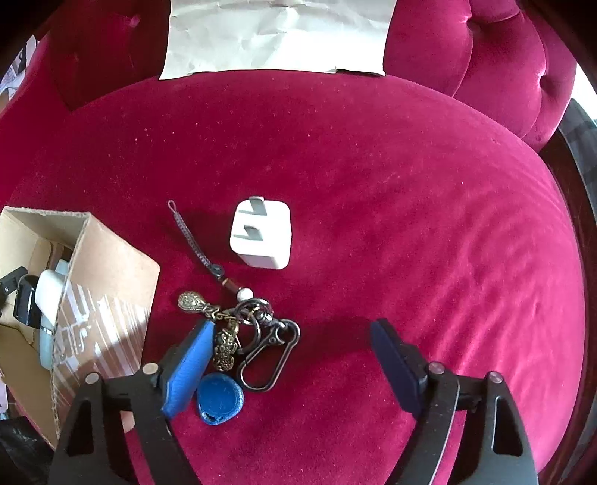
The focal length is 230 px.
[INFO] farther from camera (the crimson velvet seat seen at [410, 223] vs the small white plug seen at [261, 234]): The crimson velvet seat
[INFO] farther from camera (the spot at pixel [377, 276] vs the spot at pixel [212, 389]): The spot at pixel [377, 276]
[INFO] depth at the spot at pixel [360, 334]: 116 mm
